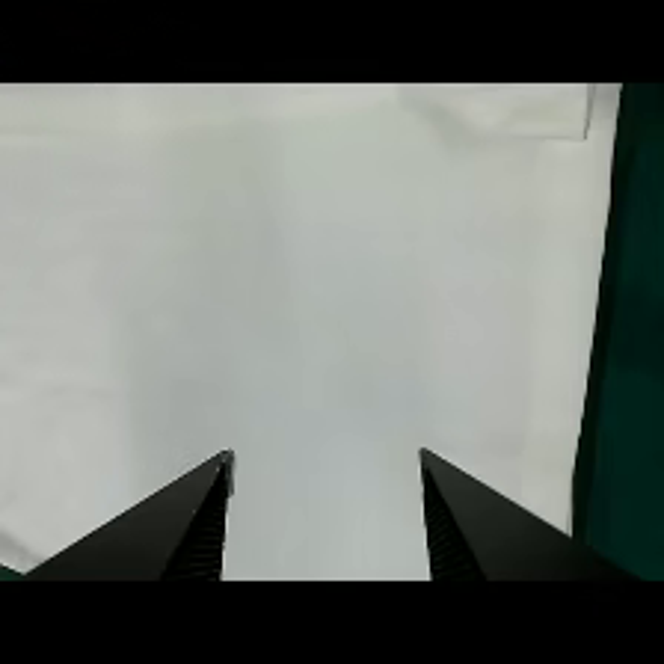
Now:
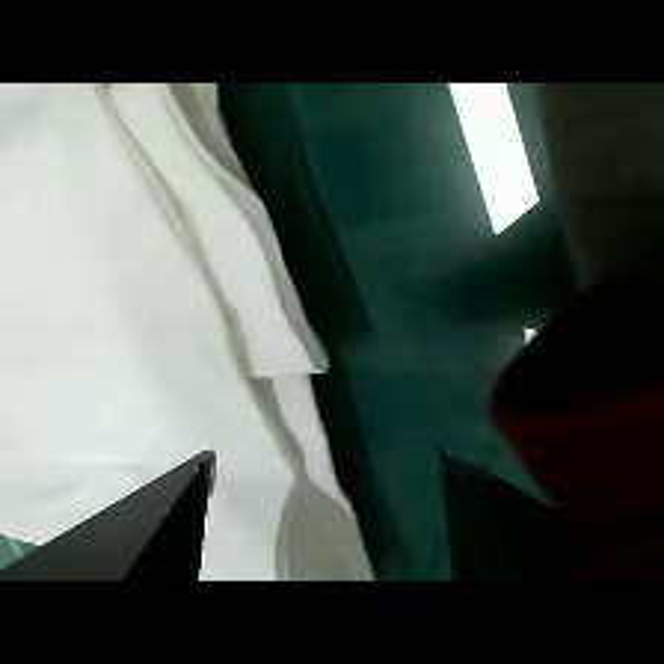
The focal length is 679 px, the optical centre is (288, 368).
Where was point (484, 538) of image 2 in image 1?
on the gripper
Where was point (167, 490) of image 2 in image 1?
on the gripper
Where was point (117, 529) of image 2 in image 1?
on the gripper
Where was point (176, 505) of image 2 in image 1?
on the gripper
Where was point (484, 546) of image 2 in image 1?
on the gripper
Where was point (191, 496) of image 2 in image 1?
on the gripper
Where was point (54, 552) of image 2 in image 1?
on the gripper
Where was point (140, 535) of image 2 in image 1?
on the gripper
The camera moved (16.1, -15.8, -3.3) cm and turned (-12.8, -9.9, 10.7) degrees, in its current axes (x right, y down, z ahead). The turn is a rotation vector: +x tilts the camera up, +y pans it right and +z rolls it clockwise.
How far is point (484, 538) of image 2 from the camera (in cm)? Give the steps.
Match in image 1: it moves with the camera, so can't triangulate
Estimated depth ≈ 14.2 cm
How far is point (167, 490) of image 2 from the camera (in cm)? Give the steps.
Match in image 1: it moves with the camera, so can't triangulate
Estimated depth ≈ 14.1 cm
